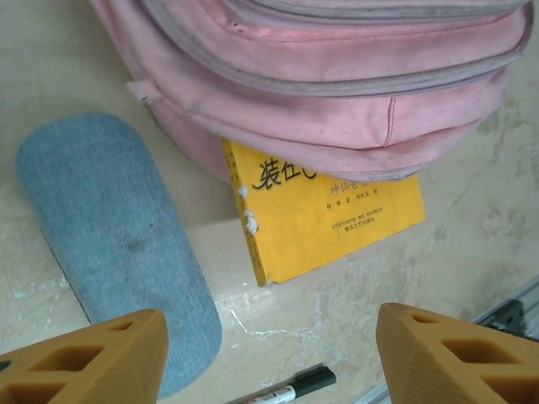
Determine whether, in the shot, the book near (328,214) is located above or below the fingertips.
The book near (328,214) appears above the fingertips in the shot.
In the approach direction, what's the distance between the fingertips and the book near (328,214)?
The book near (328,214) is 103 mm ahead.
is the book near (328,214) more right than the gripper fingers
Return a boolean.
True
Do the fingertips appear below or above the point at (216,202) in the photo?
In the photo, the fingertips are below the point at (216,202).
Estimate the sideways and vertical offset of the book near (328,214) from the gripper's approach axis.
It's 36 mm to the right and 21 mm down.
